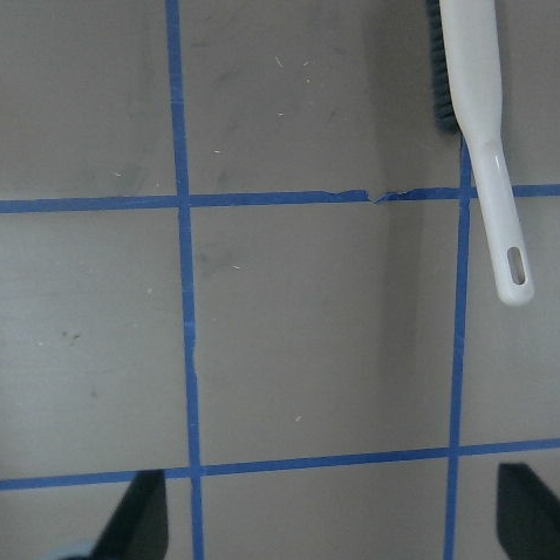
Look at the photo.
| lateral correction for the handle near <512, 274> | right |
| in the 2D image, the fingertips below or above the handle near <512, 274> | below |
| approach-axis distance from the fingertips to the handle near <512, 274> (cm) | 24.5 |
